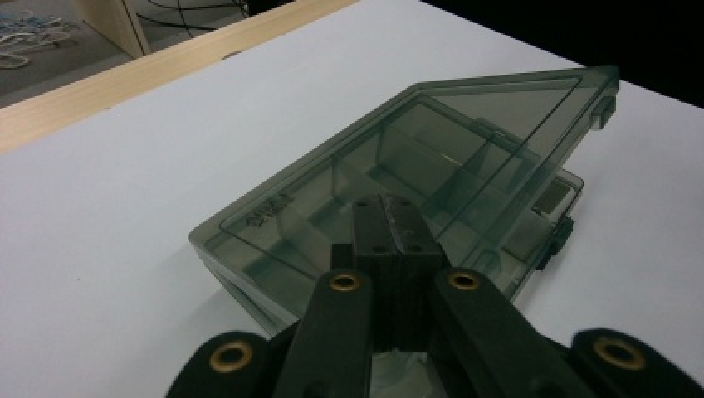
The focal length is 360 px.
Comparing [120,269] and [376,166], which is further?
[376,166]

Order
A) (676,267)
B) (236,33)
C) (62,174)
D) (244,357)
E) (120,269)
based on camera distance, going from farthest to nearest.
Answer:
(236,33), (62,174), (676,267), (120,269), (244,357)

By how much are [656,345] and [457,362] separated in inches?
8.42

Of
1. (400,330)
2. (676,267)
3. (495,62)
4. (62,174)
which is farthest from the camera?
(495,62)

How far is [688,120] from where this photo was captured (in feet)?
1.134

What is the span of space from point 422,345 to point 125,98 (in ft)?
1.275

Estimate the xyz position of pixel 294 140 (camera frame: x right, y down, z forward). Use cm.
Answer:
(-4.7, -4.9, 29.7)

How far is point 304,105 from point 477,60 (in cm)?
20.5

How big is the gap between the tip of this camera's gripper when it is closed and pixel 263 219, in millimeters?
111

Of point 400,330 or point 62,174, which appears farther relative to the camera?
point 62,174

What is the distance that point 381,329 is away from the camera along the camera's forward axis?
0.082 metres

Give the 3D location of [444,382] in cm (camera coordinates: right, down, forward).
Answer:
(1.8, 3.5, 6.8)

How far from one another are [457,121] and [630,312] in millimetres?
161

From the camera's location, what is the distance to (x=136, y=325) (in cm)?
19.5

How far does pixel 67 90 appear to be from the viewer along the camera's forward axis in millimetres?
361

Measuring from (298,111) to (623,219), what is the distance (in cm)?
27.1

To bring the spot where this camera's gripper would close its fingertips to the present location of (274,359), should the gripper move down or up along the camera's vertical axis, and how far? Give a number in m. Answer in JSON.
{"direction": "down", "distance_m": 0.020}

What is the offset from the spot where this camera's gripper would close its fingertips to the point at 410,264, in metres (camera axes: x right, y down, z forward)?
(0.004, 0.007, -0.033)

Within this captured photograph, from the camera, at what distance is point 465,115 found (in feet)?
0.852

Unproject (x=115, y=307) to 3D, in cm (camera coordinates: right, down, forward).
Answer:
(-13.3, 6.1, 20.1)

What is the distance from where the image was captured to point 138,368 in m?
0.182

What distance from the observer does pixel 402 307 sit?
8.1 centimetres

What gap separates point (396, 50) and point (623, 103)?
23.7cm

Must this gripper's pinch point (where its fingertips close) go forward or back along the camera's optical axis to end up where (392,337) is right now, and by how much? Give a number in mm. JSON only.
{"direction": "back", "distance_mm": 32}

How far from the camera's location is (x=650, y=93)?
0.371 metres

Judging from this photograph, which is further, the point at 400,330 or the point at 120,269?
the point at 120,269

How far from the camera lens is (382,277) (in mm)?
81
